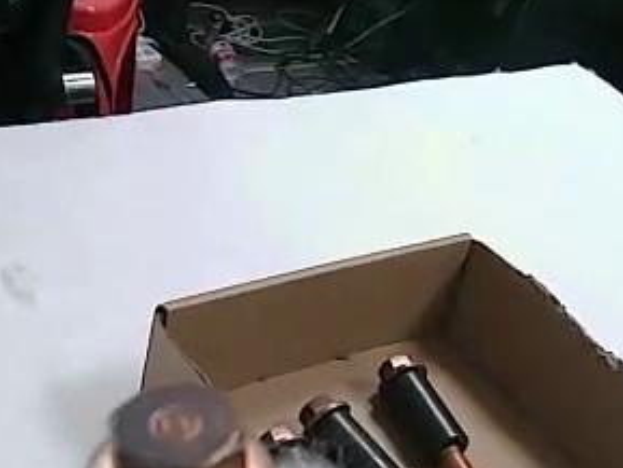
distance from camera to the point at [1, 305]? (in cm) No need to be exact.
38
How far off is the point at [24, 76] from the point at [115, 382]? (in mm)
407
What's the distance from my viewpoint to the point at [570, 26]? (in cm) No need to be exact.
174
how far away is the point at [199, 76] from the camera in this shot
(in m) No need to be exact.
1.81
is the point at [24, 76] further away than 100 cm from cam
no
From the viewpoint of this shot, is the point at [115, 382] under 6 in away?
no
